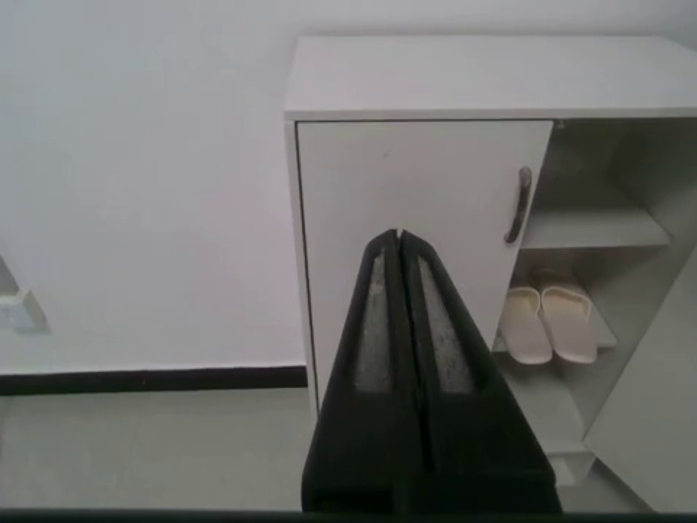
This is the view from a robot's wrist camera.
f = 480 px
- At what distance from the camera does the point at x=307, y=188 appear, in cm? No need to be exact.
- 43 centimetres.
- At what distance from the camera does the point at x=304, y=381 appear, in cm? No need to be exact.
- 102 centimetres.
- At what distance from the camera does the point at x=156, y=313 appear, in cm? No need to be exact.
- 90 centimetres.
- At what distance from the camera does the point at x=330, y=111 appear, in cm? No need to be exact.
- 39 centimetres.
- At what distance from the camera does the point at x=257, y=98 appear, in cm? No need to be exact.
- 66 centimetres.
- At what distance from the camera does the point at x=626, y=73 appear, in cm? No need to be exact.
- 48 centimetres.
